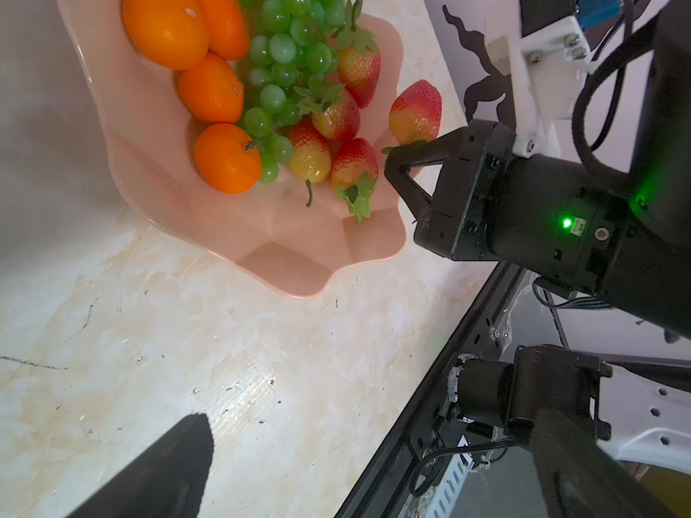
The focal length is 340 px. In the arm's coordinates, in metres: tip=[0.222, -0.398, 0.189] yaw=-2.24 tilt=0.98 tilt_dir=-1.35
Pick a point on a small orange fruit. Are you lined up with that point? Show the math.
Small orange fruit: pixel (161, 13)
Where the gripper would land, going straight down: (182, 375)
Error right in the picture ≈ -0.048 m
Error up in the picture ≈ 0.177 m
Picture right, in the arm's axes = (cos(yaw), sin(yaw)) = (cos(-2.24), sin(-2.24)) = (-0.620, -0.784)
Picture up, in the arm's axes = (-sin(yaw), cos(yaw)) = (0.784, -0.620)
Move = error right * picture right + error up * picture up = -0.048 * (-0.620, -0.784) + 0.177 * (0.784, -0.620) = (0.169, -0.072) m
Target = tip + move = (0.222, -0.398) + (0.169, -0.072) = (0.391, -0.470) m
Length of the move = sqrt(0.169^2 + (-0.072)^2) = 0.184 m
Lined up (within 0.02 m)? 0.184 >= 0.02, so no
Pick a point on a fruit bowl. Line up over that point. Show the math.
Fruit bowl: pixel (290, 244)
Where the gripper would land, going straight down: (182, 375)
Error right in the picture ≈ 0.053 m
Error up in the picture ≈ 0.083 m
Picture right, in the arm's axes = (cos(yaw), sin(yaw)) = (cos(-2.24), sin(-2.24)) = (-0.620, -0.784)
Picture up, in the arm's axes = (-sin(yaw), cos(yaw)) = (0.784, -0.620)
Move = error right * picture right + error up * picture up = 0.053 * (-0.620, -0.784) + 0.083 * (0.784, -0.620) = (0.032, -0.093) m
Target = tip + move = (0.222, -0.398) + (0.032, -0.093) = (0.254, -0.491) m
Length of the move = sqrt(0.032^2 + (-0.093)^2) = 0.098 m
Lined up already (within 0.02 m)? 0.098 >= 0.02, so no
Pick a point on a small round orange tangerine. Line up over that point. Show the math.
Small round orange tangerine: pixel (209, 86)
Where the gripper would land, going straight down: (182, 375)
Error right in the picture ≈ -0.015 m (measured parallel to the ground, though from here the point appears right of the landing spot)
Error up in the picture ≈ 0.165 m
Picture right, in the arm's axes = (cos(yaw), sin(yaw)) = (cos(-2.24), sin(-2.24)) = (-0.620, -0.784)
Picture up, in the arm's axes = (-sin(yaw), cos(yaw)) = (0.784, -0.620)
Move = error right * picture right + error up * picture up = -0.015 * (-0.620, -0.784) + 0.165 * (0.784, -0.620) = (0.139, -0.091) m
Target = tip + move = (0.222, -0.398) + (0.139, -0.091) = (0.361, -0.489) m
Length of the move = sqrt(0.139^2 + (-0.091)^2) = 0.166 m
Lined up already (within 0.02 m)? 0.166 >= 0.02, so no
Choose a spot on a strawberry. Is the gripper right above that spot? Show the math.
Strawberry: pixel (355, 163)
Where the gripper would land, going straight down: (182, 375)
Error right in the picture ≈ 0.094 m
Error up in the picture ≈ 0.147 m
Picture right, in the arm's axes = (cos(yaw), sin(yaw)) = (cos(-2.24), sin(-2.24)) = (-0.620, -0.784)
Picture up, in the arm's axes = (-sin(yaw), cos(yaw)) = (0.784, -0.620)
Move = error right * picture right + error up * picture up = 0.094 * (-0.620, -0.784) + 0.147 * (0.784, -0.620) = (0.057, -0.165) m
Target = tip + move = (0.222, -0.398) + (0.057, -0.165) = (0.279, -0.563) m
Length of the move = sqrt(0.057^2 + (-0.165)^2) = 0.175 m
Lined up (within 0.02 m)? 0.175 >= 0.02, so no
